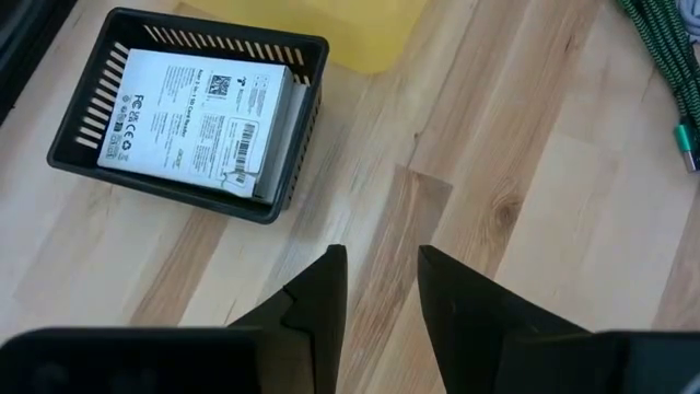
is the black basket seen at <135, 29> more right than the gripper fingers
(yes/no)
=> no
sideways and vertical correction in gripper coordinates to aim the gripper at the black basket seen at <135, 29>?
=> It's 16cm left and 8cm up.
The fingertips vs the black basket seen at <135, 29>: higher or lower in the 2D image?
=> In the 2D image, the fingertips appear lower than the black basket seen at <135, 29>.
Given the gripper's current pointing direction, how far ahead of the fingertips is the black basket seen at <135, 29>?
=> About 17cm, forward only.
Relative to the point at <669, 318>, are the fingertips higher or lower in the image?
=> In the image, the fingertips appear higher than the point at <669, 318>.
